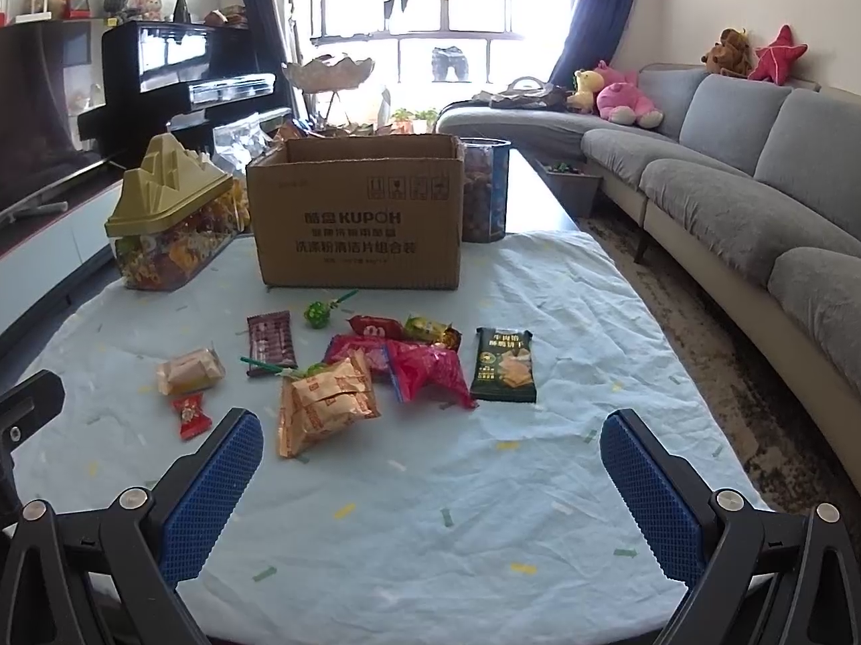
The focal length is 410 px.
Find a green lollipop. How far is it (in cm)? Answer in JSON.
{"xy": [319, 313], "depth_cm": 39.0}
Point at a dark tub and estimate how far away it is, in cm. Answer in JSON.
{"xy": [487, 189], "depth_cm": 54.5}
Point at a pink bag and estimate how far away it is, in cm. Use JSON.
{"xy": [426, 370], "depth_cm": 29.6}
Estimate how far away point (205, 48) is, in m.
1.91
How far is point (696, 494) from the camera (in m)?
0.07
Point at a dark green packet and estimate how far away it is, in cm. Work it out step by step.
Position in the image: (505, 364)
Edges: (475, 363), (532, 367)
Apparent size = √((532 − 475)² + (367 − 363)²) = 57 px
Real size ≈ 4.7 cm
Depth = focal length × real size ÷ apparent size = 410 × 4.7 ÷ 57 = 33.8 cm
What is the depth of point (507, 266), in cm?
51.2
